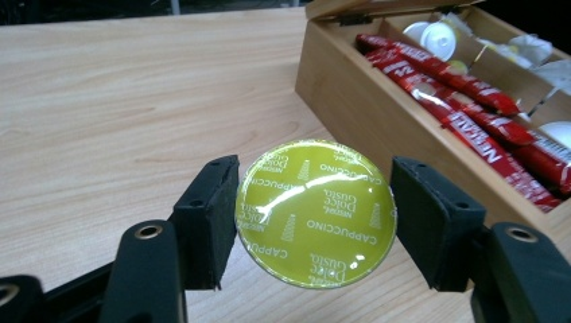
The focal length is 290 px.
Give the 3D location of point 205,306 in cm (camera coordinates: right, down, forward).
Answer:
(-4.6, 8.3, 16.7)

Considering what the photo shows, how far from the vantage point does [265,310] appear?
0.17 meters

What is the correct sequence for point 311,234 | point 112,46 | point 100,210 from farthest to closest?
point 112,46 → point 100,210 → point 311,234

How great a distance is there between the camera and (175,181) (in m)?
0.22

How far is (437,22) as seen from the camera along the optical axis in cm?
30.2

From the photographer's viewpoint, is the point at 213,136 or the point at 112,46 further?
the point at 112,46

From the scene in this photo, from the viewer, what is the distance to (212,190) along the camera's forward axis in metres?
0.07

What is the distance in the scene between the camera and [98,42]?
31.8 cm

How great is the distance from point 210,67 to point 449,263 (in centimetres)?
30.1

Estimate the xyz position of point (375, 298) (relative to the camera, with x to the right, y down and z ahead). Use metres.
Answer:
(0.056, 0.086, 0.182)

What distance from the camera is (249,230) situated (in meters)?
0.08

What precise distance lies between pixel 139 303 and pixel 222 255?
33mm

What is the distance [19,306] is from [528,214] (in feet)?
0.62

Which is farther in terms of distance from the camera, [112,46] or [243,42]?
[243,42]

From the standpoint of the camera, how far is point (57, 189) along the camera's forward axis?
19.9 cm

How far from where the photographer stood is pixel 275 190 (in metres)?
0.09

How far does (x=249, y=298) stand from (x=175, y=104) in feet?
0.60

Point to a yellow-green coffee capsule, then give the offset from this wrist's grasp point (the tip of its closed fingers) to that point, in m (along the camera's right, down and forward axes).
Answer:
(314,213), offset (-0.002, 0.007, -0.033)
